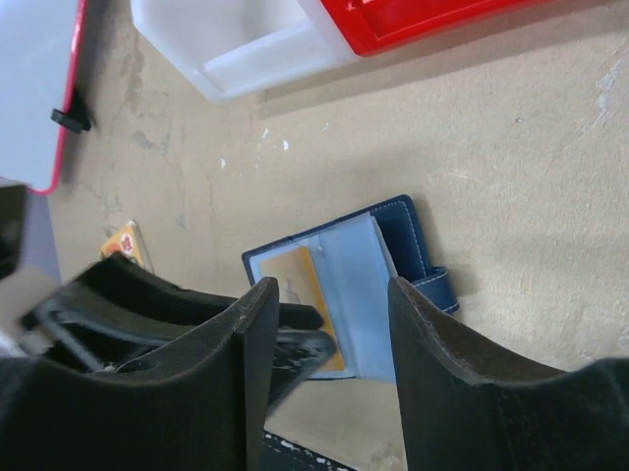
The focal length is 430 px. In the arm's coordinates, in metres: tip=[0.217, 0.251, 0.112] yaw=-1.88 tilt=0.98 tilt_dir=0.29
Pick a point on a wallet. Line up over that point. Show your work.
Wallet: pixel (365, 249)
Where the gripper would land: (455, 250)
Offset right in the picture ≈ -0.046 m
Offset up in the picture ≈ -0.002 m
Picture right, in the arm's axes = (cos(yaw), sin(yaw)) = (cos(-1.88), sin(-1.88)) = (-0.304, -0.953)
Picture up, in the arm's axes = (-sin(yaw), cos(yaw)) = (0.953, -0.304)
Move = offset right × picture right + offset up × picture up = -0.046 × (-0.304, -0.953) + (-0.002) × (0.953, -0.304) = (0.012, 0.044) m
Goal = tip + move = (0.217, 0.251) + (0.012, 0.044) = (0.229, 0.295) m
Length of the move = √(0.012² + 0.044²) = 0.046 m
Lined up before the move (within 0.02 m)? 0.046 ≥ 0.02, so no
